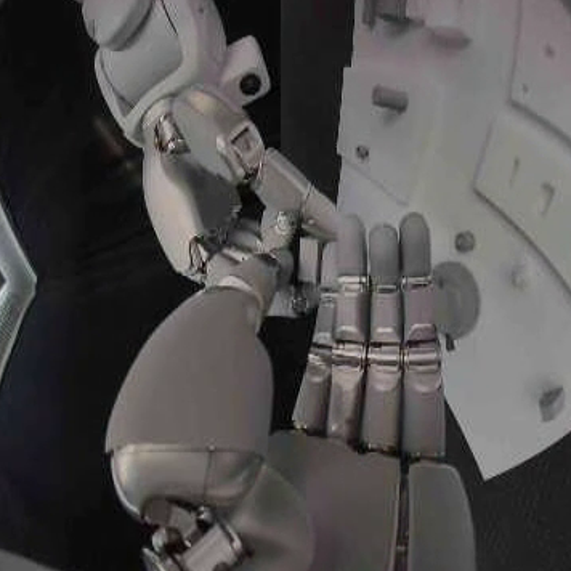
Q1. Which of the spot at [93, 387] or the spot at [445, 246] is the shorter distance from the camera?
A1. spot at [445, 246]

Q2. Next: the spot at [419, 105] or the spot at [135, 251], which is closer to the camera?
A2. spot at [419, 105]

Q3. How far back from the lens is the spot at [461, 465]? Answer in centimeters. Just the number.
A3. 15.8

